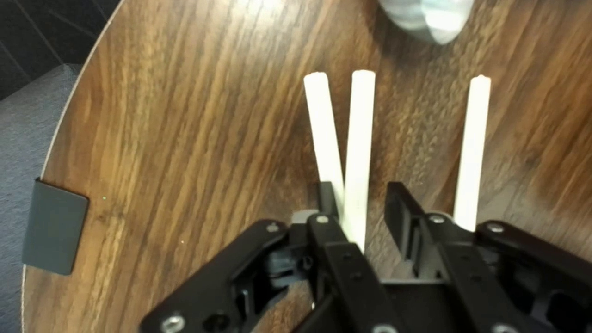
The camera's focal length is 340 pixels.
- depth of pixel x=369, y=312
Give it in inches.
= 2.9
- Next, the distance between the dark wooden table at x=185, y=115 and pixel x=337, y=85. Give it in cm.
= 7.5
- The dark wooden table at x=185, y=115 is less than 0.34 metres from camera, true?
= Yes
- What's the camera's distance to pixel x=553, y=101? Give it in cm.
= 16.8
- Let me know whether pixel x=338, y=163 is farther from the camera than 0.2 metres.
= No
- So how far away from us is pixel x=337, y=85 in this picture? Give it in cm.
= 16.2
